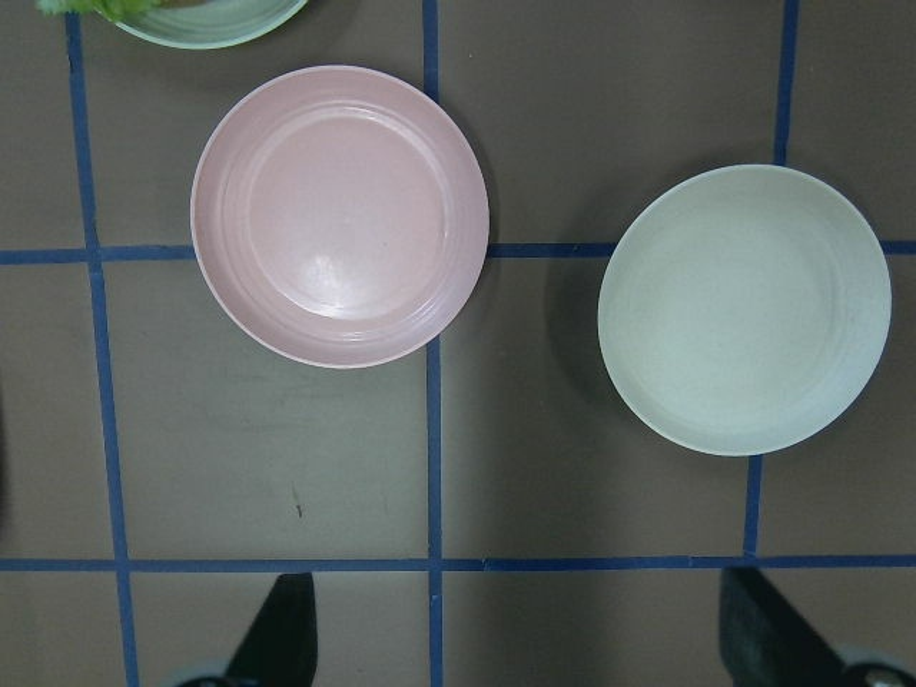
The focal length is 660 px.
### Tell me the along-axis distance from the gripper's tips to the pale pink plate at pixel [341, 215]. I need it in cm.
32.2

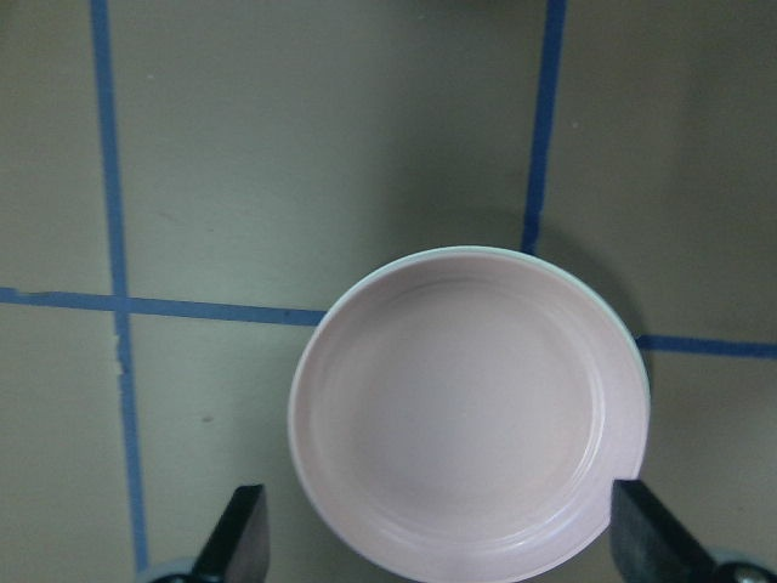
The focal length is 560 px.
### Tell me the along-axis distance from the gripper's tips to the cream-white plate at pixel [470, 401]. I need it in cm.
17.9

